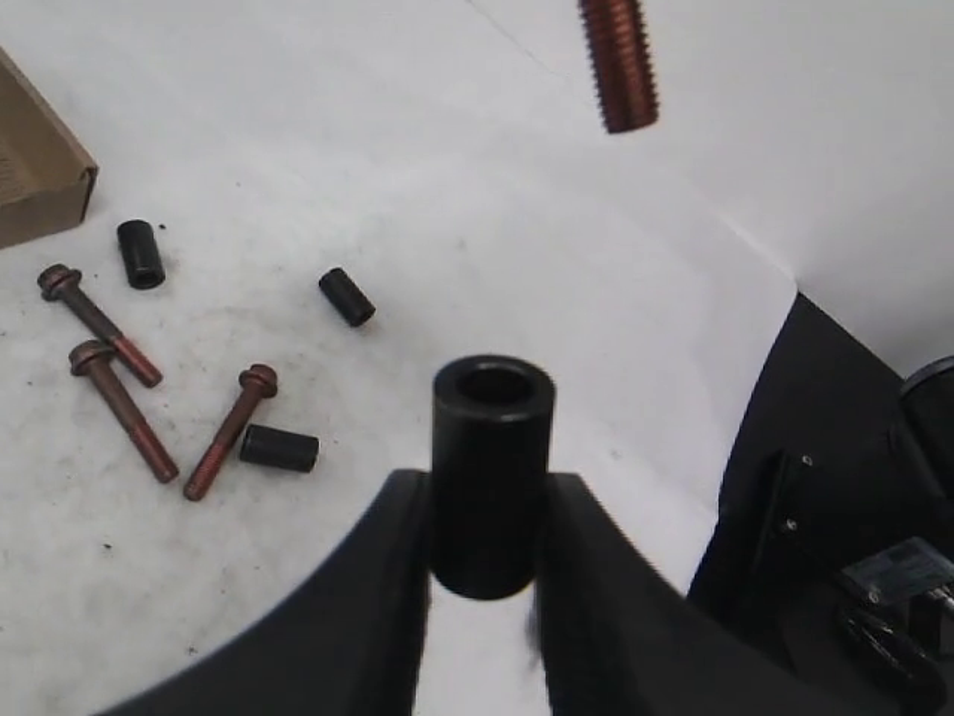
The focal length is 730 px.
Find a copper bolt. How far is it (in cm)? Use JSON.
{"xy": [260, 381], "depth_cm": 37.0}
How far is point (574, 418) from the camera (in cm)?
47.4
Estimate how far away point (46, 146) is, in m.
0.376
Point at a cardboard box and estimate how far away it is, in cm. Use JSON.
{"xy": [48, 172], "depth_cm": 38.0}
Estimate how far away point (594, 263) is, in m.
0.585
